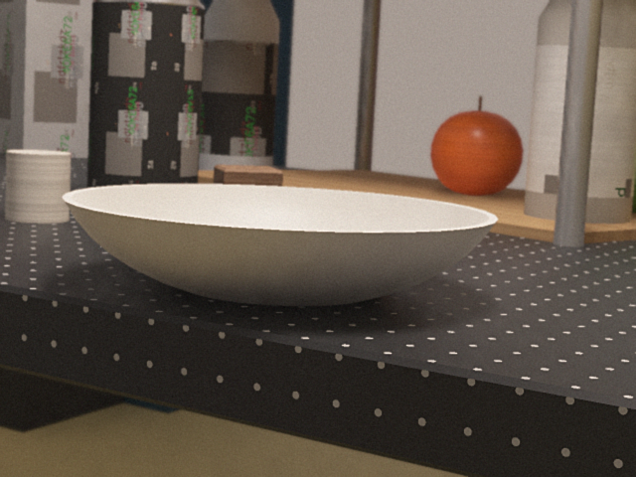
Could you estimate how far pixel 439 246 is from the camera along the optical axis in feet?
1.267

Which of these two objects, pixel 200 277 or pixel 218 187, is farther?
pixel 218 187

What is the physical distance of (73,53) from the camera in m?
1.061

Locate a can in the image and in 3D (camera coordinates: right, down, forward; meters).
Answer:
[145,92], at (-0.098, -0.083, 0.680)

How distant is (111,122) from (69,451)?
2020 millimetres

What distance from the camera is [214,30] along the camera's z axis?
3.234ft

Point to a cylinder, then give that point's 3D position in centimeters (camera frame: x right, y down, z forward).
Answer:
(37, 186), at (-14.0, -2.6, 59.5)

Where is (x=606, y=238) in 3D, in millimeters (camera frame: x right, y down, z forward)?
(157, 0, 647)

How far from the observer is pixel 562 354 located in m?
0.353

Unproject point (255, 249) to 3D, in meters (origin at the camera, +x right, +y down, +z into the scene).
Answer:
(-0.019, 0.004, 0.365)

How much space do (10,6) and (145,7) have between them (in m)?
0.435

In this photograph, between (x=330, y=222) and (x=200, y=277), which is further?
(x=330, y=222)

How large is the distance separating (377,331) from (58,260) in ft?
0.538

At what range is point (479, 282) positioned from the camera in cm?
48.1

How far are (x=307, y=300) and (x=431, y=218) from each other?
10.0cm

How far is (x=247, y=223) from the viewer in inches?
19.71

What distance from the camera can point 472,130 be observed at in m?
0.801

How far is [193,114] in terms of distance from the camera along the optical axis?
701 mm

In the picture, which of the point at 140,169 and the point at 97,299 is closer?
the point at 97,299
